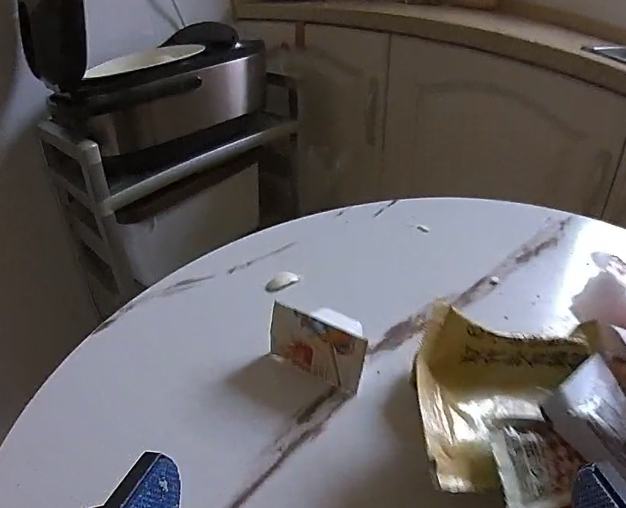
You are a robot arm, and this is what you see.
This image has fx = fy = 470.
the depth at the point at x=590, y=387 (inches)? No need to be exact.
7
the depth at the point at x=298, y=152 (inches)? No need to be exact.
42
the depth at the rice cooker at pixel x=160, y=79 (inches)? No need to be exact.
29
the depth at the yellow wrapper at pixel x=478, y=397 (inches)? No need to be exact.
9
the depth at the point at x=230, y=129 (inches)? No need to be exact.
35
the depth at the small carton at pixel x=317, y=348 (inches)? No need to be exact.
10
